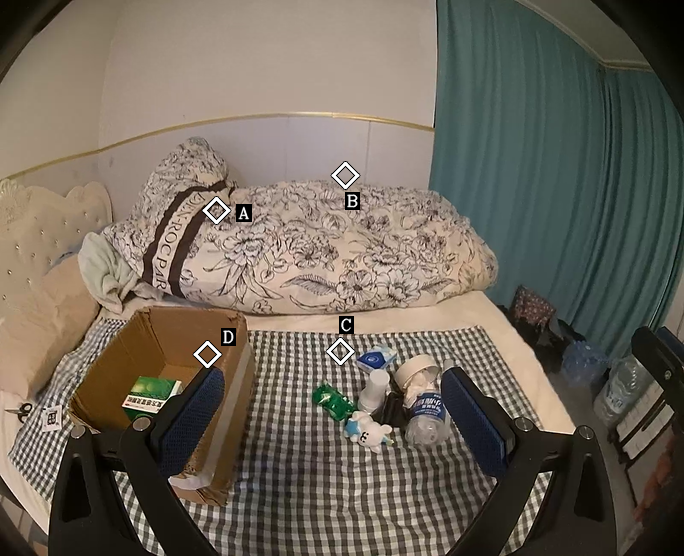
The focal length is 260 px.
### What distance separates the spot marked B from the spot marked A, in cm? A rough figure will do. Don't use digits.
seventy-five centimetres

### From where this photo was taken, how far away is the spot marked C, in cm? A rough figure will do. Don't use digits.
fifty-six centimetres

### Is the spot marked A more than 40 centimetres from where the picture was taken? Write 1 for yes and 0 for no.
1

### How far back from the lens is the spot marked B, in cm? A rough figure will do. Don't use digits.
one hundred twenty-one centimetres

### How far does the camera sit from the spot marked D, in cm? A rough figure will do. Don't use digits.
forty-six centimetres

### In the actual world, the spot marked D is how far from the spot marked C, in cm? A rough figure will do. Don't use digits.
twenty-eight centimetres

